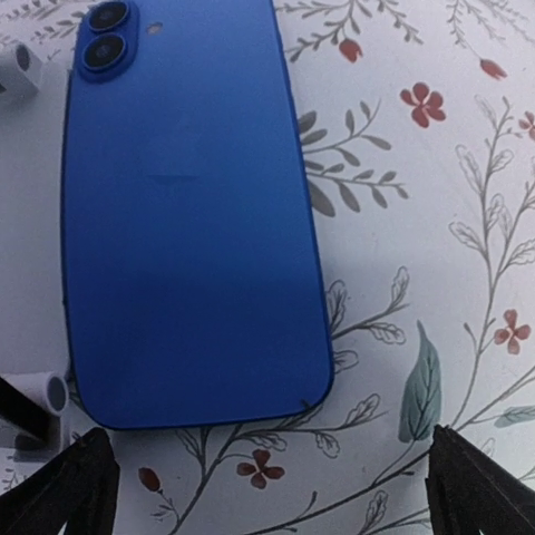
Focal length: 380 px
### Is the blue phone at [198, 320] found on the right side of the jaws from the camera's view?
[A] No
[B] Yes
[A] No

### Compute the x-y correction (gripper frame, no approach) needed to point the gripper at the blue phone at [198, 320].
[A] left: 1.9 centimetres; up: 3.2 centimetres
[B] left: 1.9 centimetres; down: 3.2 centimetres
[A] left: 1.9 centimetres; up: 3.2 centimetres

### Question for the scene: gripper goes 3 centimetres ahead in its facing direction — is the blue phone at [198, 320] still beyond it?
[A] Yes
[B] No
[B] No

